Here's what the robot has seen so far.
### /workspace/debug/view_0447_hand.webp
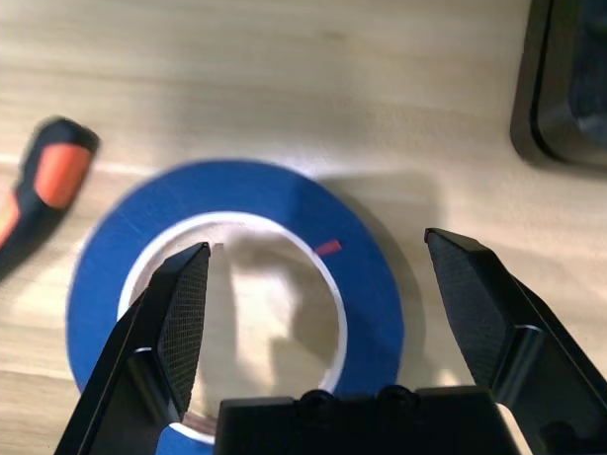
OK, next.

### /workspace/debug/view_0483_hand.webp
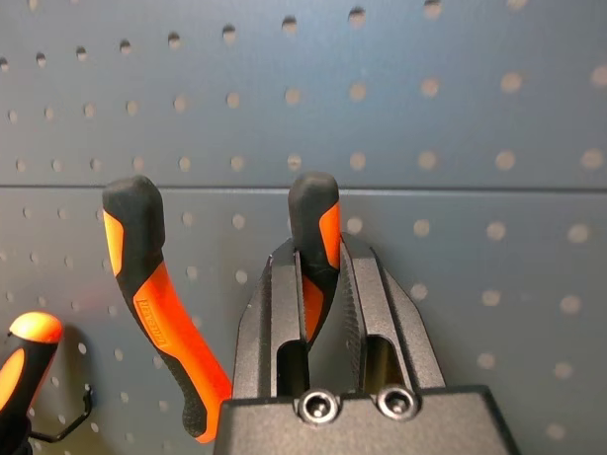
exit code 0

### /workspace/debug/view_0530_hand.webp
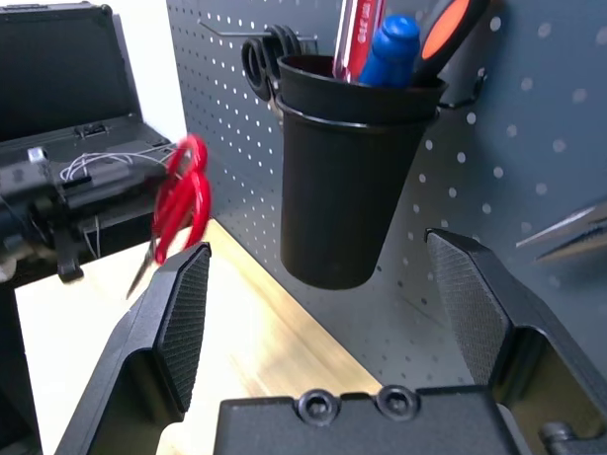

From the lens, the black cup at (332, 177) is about 0.185 meters away.
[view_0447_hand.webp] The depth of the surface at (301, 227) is 0.152 meters.
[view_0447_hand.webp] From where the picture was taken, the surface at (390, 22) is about 0.159 meters away.
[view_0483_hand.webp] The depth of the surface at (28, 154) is 0.187 meters.
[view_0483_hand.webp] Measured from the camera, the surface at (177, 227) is 0.169 meters away.
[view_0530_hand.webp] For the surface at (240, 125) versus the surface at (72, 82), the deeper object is the surface at (72, 82).
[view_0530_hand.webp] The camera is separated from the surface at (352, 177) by 0.183 meters.
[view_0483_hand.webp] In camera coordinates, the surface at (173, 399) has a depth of 0.195 meters.
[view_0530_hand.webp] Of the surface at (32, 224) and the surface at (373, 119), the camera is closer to the surface at (373, 119).
